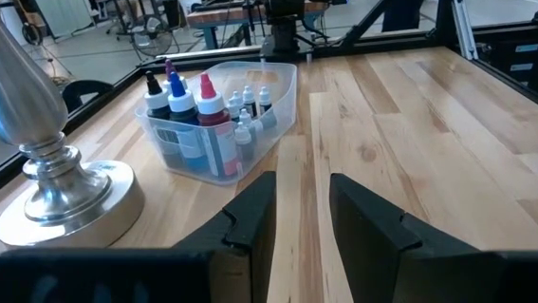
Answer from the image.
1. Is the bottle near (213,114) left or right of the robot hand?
Left
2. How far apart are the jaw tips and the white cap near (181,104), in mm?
263 millimetres
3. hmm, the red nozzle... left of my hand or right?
Left
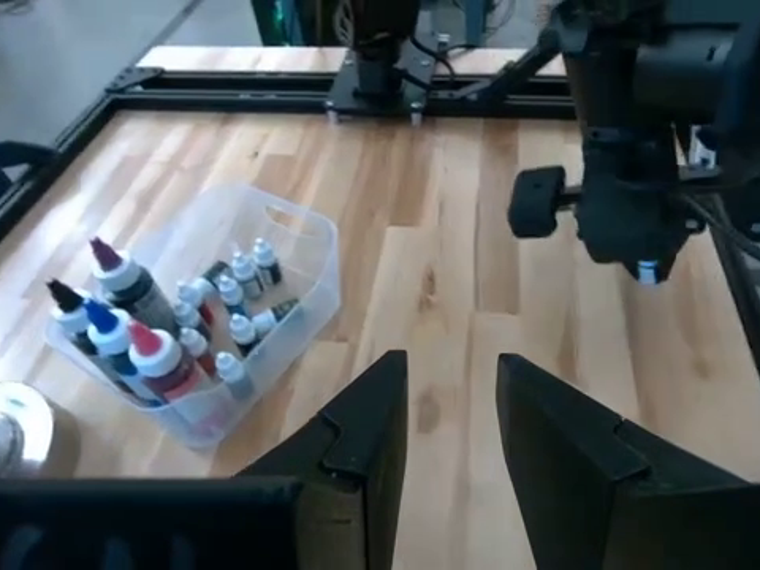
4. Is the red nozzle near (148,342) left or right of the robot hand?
Left
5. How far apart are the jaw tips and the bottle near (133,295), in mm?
344 millimetres
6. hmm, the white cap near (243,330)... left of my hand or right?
Left
